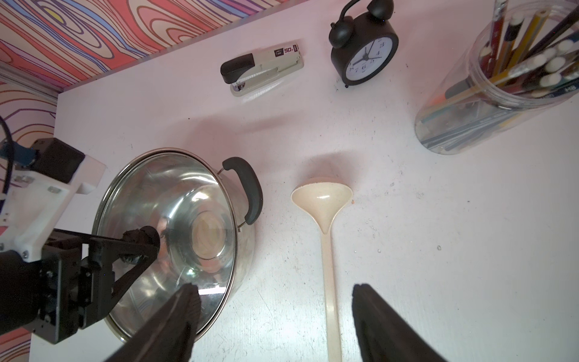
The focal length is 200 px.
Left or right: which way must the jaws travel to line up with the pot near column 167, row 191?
left
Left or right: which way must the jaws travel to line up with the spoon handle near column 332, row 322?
right
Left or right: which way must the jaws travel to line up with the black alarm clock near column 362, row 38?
right
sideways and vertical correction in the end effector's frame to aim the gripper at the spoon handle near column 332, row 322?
80 millimeters to the right, 233 millimeters down
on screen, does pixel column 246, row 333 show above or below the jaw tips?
below
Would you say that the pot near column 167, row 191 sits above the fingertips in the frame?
yes
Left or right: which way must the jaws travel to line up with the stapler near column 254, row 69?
left
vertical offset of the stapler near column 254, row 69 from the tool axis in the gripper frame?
91 millimeters up
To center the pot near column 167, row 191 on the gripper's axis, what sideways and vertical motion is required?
218 millimeters to the left, 104 millimeters down
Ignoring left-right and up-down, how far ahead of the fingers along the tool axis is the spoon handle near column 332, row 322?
126 millimeters
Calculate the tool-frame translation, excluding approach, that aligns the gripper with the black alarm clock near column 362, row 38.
111 millimeters to the right, 126 millimeters up
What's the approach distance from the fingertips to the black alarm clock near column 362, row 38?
266 millimeters
